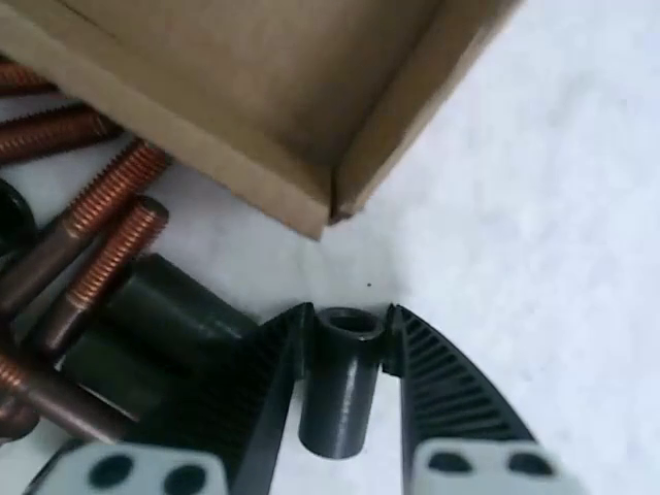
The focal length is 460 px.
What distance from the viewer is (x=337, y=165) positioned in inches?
4.38

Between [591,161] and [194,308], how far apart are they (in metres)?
0.105

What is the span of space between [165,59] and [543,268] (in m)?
0.108

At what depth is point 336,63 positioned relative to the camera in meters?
0.108

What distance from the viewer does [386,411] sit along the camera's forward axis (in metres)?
0.134

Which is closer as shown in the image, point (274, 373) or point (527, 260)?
point (274, 373)

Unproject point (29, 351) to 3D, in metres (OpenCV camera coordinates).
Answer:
(-0.074, 0.025, 0.110)

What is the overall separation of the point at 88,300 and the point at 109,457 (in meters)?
0.052

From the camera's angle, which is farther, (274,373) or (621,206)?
(621,206)

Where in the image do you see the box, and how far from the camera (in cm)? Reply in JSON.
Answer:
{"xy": [238, 170], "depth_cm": 7.1}

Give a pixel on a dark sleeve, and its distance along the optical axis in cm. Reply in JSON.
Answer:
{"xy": [339, 396], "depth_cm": 11.4}

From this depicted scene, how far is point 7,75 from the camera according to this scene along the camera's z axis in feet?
0.327

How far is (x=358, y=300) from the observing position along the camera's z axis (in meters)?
0.125

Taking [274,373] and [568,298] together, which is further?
[568,298]

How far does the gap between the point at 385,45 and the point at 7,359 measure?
111 millimetres

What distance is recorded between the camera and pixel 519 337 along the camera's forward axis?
13.0 centimetres

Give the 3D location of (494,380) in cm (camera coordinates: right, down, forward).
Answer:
(4.4, 3.8, 13.3)

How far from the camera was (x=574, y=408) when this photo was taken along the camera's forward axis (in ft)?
0.448

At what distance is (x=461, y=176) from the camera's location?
4.65 inches
